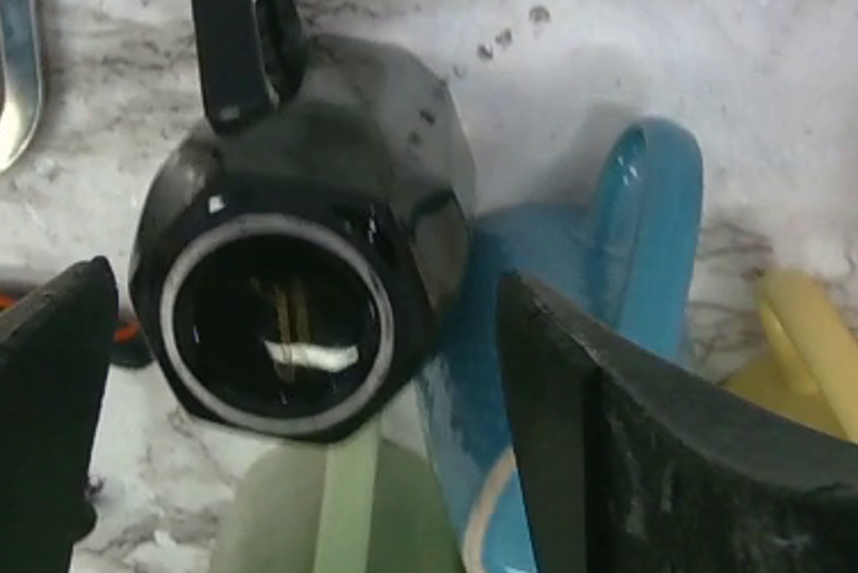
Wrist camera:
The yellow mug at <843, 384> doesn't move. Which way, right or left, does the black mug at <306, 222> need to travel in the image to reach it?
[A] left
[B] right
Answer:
[B]
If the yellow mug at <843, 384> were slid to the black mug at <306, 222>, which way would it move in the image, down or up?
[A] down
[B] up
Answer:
[B]
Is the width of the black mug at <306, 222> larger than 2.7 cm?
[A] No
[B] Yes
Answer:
[B]
